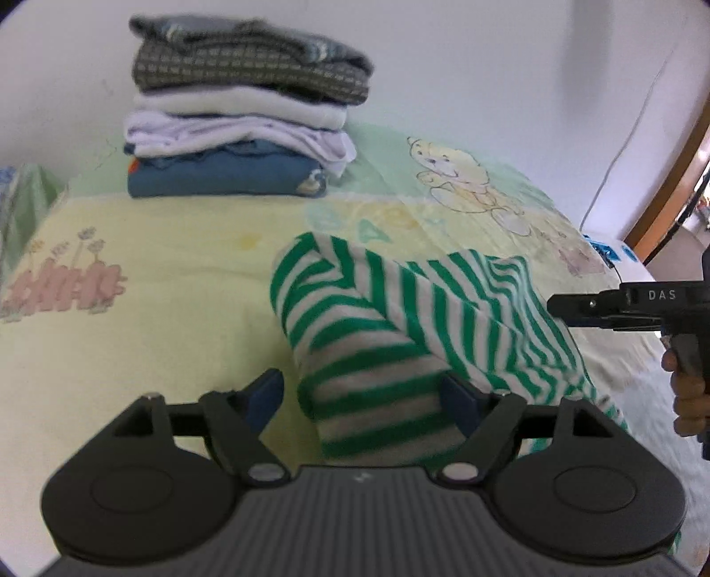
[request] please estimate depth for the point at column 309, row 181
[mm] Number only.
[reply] 311
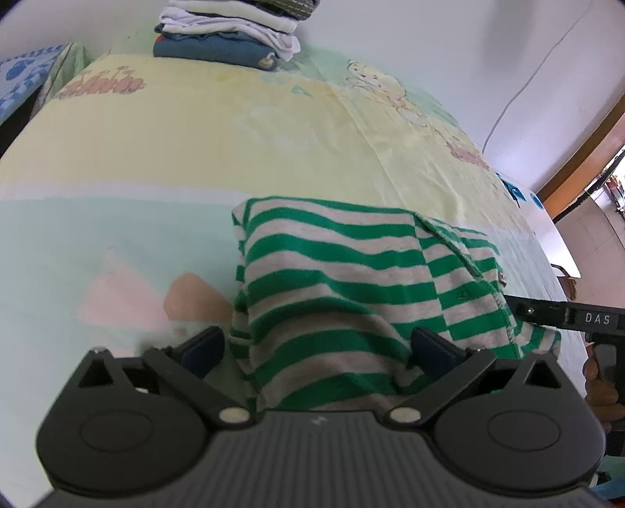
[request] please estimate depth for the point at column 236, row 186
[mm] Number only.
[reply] 224
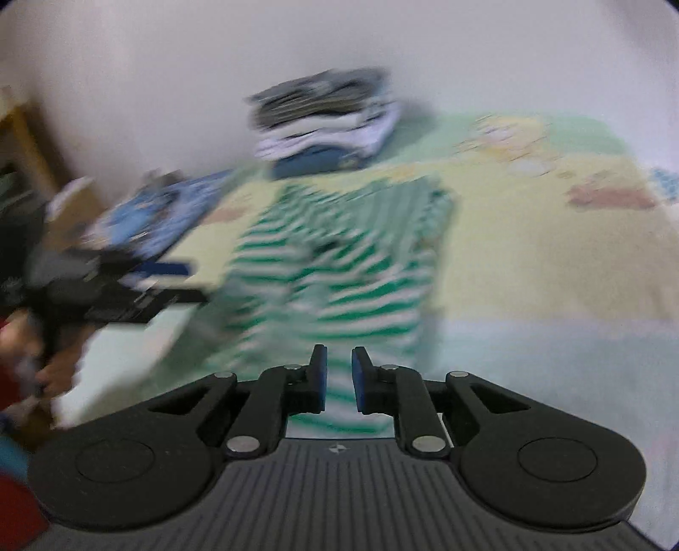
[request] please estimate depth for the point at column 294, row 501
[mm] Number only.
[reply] 40
